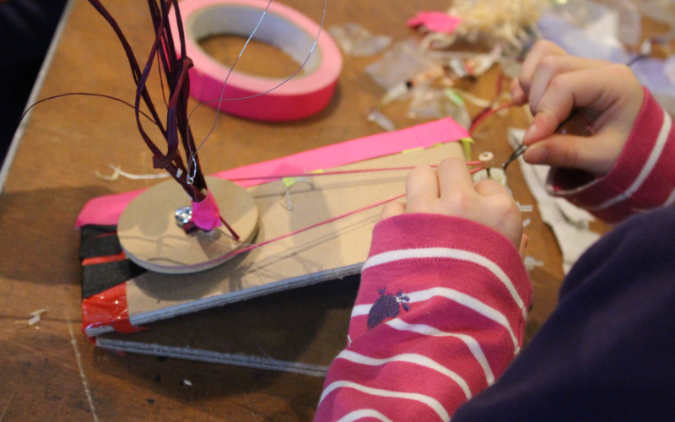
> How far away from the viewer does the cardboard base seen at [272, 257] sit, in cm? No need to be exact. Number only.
33
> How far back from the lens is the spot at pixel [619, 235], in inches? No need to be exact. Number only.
8
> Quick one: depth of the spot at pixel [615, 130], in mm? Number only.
370
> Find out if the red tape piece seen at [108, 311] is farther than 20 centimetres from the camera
Yes
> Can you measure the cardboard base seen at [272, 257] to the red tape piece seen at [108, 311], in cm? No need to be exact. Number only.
9
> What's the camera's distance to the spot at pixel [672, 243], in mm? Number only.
190
